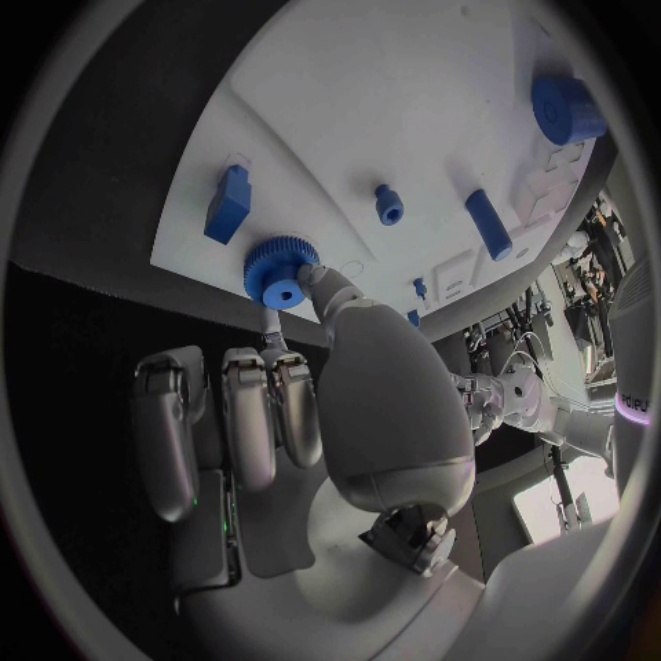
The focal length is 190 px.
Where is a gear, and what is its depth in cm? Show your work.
Position in the image: (280, 271)
Opposite edges: (263, 304), (292, 237)
Size in the image = √((292 - 263)² + (304 - 237)²) = 73 px
Physical size ≈ 4.6 cm
Distance = focal length · physical size / size in the image = 190 · 4.6 / 73 = 12.0 cm
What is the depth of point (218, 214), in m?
0.062
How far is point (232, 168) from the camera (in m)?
0.066
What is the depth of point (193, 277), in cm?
11.6
